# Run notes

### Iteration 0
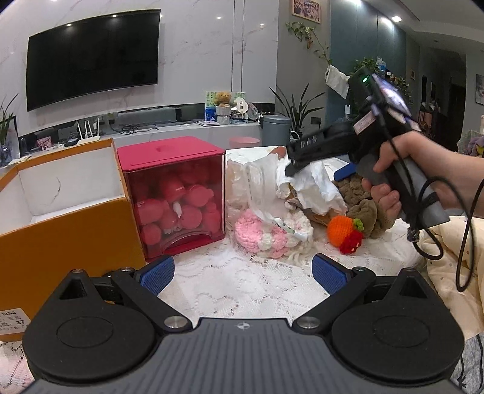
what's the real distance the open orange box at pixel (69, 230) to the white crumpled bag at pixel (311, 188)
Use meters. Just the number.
0.275
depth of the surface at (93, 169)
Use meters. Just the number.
0.353
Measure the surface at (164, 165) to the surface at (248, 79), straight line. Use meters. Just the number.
2.079
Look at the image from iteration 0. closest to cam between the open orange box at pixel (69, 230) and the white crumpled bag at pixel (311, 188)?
open orange box

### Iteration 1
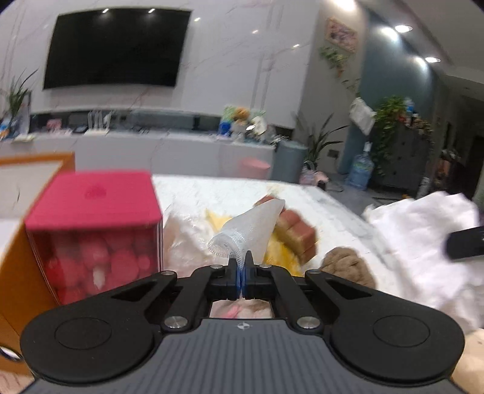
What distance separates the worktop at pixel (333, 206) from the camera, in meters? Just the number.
0.635
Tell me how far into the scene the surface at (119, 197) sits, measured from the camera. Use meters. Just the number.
0.193
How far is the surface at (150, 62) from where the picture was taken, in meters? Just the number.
1.377
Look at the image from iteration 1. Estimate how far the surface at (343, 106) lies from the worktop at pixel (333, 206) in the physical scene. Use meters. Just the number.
2.117
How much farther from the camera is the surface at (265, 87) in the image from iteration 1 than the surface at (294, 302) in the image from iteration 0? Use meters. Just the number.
1.652
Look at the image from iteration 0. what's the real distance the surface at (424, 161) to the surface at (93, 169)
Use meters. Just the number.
0.490
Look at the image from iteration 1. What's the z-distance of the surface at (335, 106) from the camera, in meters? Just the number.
2.194
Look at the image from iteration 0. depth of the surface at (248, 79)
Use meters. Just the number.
1.956
